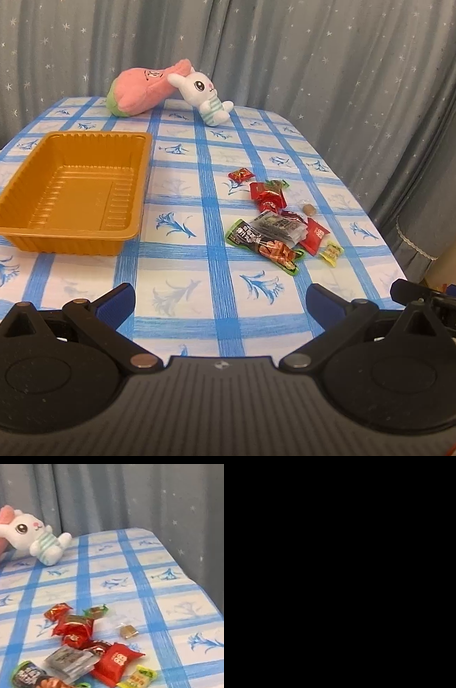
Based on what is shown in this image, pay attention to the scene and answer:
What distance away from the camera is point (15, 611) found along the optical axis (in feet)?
1.84

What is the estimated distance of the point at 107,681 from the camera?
35.2 centimetres

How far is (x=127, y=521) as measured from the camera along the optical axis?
3.362 feet

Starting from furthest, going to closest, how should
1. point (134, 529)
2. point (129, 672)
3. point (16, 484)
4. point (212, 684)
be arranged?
point (134, 529) → point (16, 484) → point (129, 672) → point (212, 684)

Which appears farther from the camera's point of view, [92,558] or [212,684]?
[92,558]

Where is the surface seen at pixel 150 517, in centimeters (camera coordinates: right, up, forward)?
(13.4, 21.1, 102.4)

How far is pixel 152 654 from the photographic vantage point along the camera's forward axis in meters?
0.40

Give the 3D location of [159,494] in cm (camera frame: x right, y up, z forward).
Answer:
(16.1, 28.9, 99.1)

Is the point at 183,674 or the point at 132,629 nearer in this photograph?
the point at 183,674

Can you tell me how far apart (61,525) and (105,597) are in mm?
508

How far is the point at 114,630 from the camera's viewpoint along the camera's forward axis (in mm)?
463

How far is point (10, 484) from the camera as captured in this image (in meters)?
0.86

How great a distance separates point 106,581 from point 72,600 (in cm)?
9.4

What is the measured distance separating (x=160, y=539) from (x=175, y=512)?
0.11m

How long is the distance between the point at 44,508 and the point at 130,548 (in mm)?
340

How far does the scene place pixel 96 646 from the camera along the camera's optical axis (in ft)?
1.34

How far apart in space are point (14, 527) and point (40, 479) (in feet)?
0.91

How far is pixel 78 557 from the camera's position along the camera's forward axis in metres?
0.78

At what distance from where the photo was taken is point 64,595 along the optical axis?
0.59 metres

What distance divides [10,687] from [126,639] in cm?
18.4

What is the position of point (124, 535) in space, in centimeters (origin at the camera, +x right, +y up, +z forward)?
(3.6, 12.4, 90.3)

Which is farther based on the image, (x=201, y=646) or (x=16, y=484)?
(x=16, y=484)

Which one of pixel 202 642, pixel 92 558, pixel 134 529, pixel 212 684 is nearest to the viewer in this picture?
pixel 212 684
